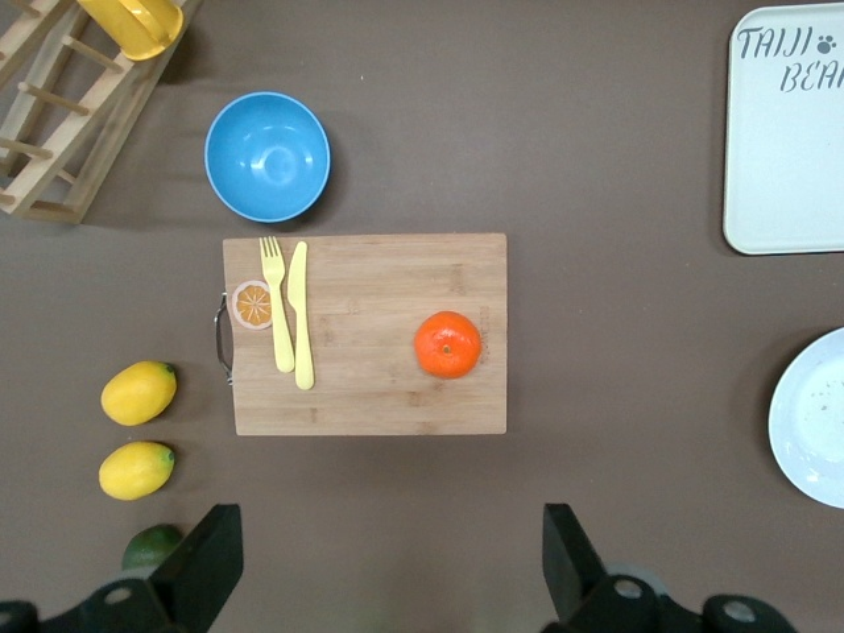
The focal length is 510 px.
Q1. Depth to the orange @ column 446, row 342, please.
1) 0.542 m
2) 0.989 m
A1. 1

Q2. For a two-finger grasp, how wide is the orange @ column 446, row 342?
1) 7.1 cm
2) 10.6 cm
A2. 1

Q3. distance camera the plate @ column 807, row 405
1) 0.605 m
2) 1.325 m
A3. 1

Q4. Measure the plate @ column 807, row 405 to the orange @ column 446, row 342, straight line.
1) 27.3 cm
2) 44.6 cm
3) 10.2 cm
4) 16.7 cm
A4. 2

